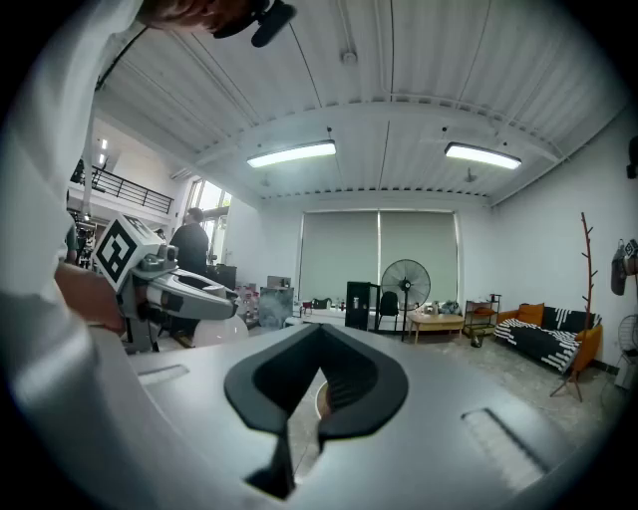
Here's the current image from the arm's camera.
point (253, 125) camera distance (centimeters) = 145.0
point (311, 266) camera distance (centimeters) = 336.7
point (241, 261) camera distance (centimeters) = 369.5
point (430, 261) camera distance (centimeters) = 273.9
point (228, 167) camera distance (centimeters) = 231.6
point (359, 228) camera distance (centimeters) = 320.9
